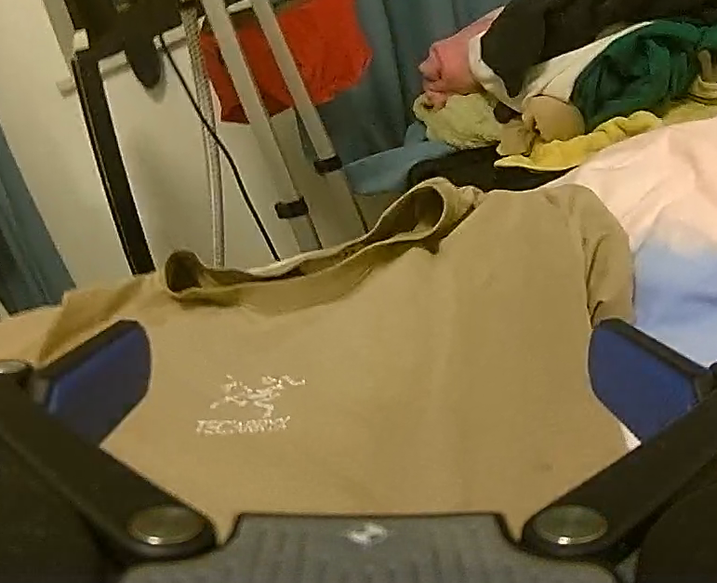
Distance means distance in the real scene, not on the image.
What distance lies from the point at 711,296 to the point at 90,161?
5.735ft

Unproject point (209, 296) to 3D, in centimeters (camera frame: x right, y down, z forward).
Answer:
(-11.4, 0.5, 52.5)

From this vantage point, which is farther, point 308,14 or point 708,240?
point 308,14

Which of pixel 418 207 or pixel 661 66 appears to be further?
pixel 661 66

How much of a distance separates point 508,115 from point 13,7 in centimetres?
136.4

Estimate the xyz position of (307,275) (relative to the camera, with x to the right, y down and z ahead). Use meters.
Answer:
(-0.037, -0.011, 0.495)

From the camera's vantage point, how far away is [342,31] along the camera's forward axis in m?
1.09

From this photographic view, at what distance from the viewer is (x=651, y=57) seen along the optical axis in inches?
37.30

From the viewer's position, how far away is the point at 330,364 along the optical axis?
0.40 metres

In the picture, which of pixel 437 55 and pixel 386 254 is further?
pixel 437 55

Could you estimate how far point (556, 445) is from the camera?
288 mm

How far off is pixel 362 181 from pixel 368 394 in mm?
980

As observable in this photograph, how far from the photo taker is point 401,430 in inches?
13.22

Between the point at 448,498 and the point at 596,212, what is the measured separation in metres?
0.20

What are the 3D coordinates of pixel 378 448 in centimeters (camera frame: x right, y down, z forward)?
(1.0, 7.7, 33.0)

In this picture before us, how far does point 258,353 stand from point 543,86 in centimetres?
78.3

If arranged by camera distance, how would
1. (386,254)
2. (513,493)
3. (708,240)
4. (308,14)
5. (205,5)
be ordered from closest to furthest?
(513,493)
(708,240)
(386,254)
(205,5)
(308,14)

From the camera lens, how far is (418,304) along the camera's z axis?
41.7 centimetres

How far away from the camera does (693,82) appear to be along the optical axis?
0.98 meters

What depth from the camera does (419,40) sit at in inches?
55.75

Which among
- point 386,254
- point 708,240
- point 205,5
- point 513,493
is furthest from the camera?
point 205,5

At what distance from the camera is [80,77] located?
42.18 inches

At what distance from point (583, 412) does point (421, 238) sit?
21.2 cm
